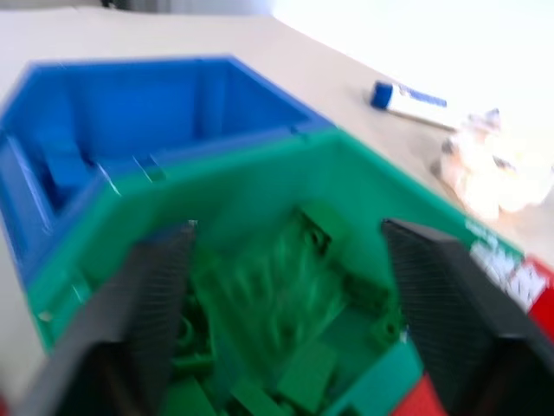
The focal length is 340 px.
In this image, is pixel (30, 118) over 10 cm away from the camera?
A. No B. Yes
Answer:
B.
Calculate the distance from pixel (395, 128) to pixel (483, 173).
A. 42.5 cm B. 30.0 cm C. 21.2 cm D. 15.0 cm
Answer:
D.
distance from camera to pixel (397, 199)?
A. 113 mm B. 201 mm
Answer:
B.
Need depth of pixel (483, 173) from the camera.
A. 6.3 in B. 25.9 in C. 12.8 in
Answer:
C.
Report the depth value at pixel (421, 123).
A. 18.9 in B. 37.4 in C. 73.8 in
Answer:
A.
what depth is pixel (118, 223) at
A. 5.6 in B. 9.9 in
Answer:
A.
